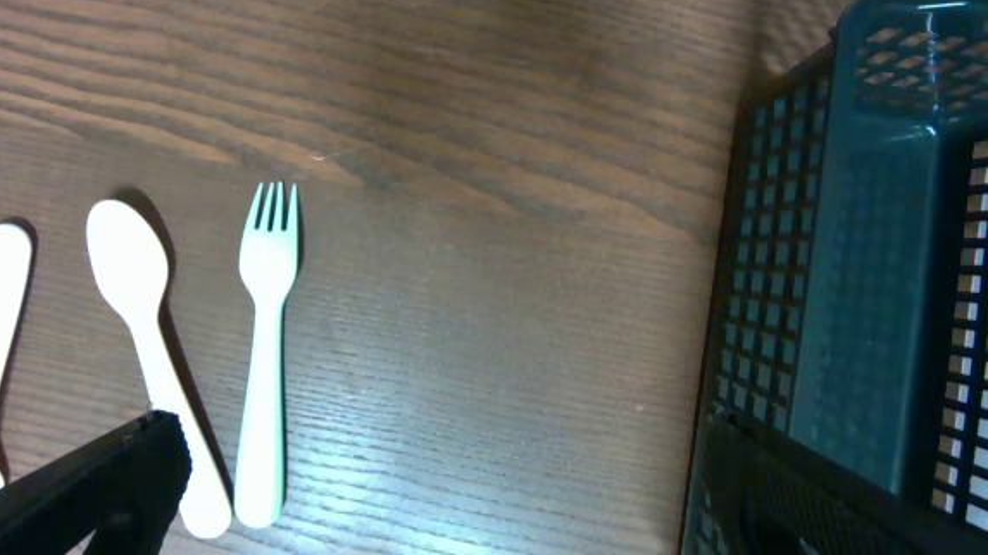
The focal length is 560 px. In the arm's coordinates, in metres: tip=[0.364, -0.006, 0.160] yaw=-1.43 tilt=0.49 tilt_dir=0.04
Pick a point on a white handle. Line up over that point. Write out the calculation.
White handle: pixel (257, 505)
Spot straight below the gripper: (419, 328)
Gap right in the image ≈ -0.073 m
Gap up in the image ≈ -0.083 m
Image right, in the arm's axes = (cos(yaw), sin(yaw)) = (cos(-1.43), sin(-1.43)) = (0.140, -0.990)
Image up, in the arm's axes = (-sin(yaw), cos(yaw)) = (0.990, 0.140)
Move = gap right * image right + gap up * image up = -0.073 * (0.140, -0.990) + (-0.083) * (0.990, 0.140) = (-0.092, 0.061) m
Target = tip + move = (0.364, -0.006) + (-0.092, 0.061) = (0.272, 0.055) m
Distance to move = sqrt((-0.092)^2 + 0.061^2) = 0.110 m
Already lined up (within 0.02 m)? 0.110 >= 0.02, so no
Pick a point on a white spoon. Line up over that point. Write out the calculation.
White spoon: pixel (128, 255)
Spot straight below the gripper: (419, 328)
Gap right in the image ≈ -0.133 m
Gap up in the image ≈ 0.033 m
Image right, in the arm's axes = (cos(yaw), sin(yaw)) = (cos(-1.43), sin(-1.43)) = (0.140, -0.990)
Image up, in the arm's axes = (-sin(yaw), cos(yaw)) = (0.990, 0.140)
Move = gap right * image right + gap up * image up = -0.133 * (0.140, -0.990) + 0.033 * (0.990, 0.140) = (0.014, 0.136) m
Target = tip + move = (0.364, -0.006) + (0.014, 0.136) = (0.378, 0.130) m
Distance to move = sqrt(0.014^2 + 0.136^2) = 0.137 m
Already lined up (within 0.02 m)? 0.137 >= 0.02, so no
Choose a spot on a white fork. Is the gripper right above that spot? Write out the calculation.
White fork: pixel (269, 243)
Spot straight below the gripper: (419, 328)
Gap right in the image ≈ -0.068 m
Gap up in the image ≈ 0.039 m
Image right, in the arm's axes = (cos(yaw), sin(yaw)) = (cos(-1.43), sin(-1.43)) = (0.140, -0.990)
Image up, in the arm's axes = (-sin(yaw), cos(yaw)) = (0.990, 0.140)
Move = gap right * image right + gap up * image up = -0.068 * (0.140, -0.990) + 0.039 * (0.990, 0.140) = (0.029, 0.073) m
Target = tip + move = (0.364, -0.006) + (0.029, 0.073) = (0.393, 0.067) m
Distance to move = sqrt(0.029^2 + 0.073^2) = 0.079 m
Lined up (within 0.02 m)? 0.079 >= 0.02, so no
